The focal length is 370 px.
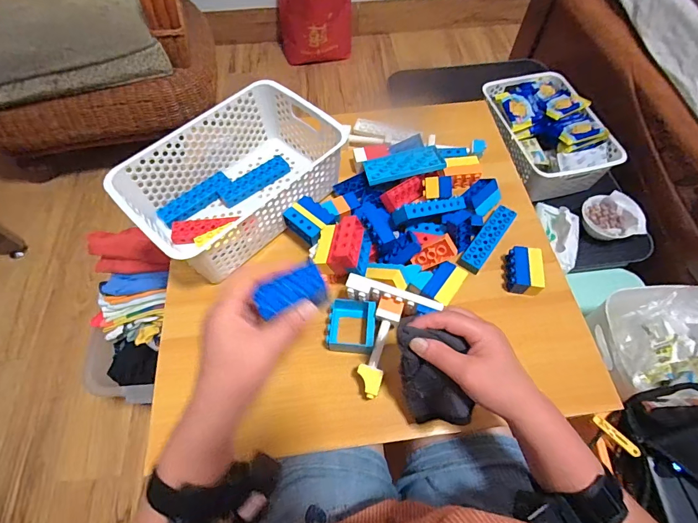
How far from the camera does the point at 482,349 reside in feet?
1.170

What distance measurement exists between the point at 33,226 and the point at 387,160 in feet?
4.172

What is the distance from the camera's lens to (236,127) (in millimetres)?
632

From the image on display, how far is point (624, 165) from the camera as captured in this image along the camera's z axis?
0.892m

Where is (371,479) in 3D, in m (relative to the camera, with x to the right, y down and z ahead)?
(0.030, 0.284, 0.481)

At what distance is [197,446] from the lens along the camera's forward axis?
0.295 metres

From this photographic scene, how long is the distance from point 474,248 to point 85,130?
1251 mm

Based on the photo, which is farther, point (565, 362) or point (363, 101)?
point (363, 101)

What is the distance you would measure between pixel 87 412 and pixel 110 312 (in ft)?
1.227

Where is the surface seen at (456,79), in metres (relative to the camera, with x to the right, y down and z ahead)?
(0.323, -0.547, 1.112)

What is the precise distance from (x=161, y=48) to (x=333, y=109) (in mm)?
717

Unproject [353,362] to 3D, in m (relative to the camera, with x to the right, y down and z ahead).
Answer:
(0.006, 0.136, 0.499)

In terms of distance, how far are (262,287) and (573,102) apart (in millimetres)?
879

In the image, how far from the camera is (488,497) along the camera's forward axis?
45.0 cm

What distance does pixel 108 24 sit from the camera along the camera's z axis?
1057 millimetres

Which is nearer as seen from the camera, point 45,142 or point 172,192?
point 172,192

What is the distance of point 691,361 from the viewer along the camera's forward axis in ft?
2.026

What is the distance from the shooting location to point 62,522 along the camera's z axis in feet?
2.780

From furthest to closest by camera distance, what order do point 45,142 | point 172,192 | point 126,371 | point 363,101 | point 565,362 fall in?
point 363,101
point 45,142
point 126,371
point 172,192
point 565,362

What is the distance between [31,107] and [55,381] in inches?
30.49

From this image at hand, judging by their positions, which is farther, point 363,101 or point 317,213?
point 363,101

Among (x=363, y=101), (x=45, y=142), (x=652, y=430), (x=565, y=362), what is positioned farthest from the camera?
(x=363, y=101)

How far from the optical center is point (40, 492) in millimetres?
874
